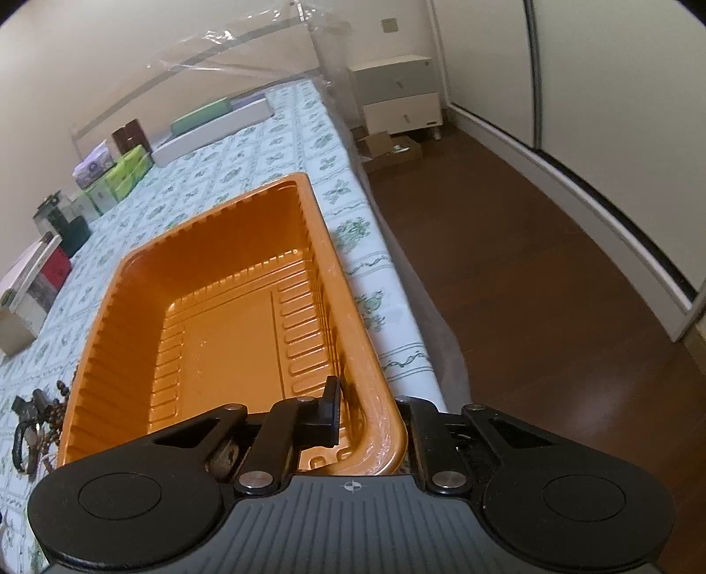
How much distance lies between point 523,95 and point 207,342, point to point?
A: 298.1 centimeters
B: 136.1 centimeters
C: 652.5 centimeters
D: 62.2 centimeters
B
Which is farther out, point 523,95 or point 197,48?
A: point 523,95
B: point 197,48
B
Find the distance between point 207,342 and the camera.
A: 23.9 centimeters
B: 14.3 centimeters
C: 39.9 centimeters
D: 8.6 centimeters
A
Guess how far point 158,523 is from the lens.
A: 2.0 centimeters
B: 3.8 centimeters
B
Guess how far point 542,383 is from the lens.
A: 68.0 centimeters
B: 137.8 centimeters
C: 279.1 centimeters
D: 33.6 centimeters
A
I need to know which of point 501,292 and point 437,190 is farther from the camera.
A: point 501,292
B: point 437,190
B
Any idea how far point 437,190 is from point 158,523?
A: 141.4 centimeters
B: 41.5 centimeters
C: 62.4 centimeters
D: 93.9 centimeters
A
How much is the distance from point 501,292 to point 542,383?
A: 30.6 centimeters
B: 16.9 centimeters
A
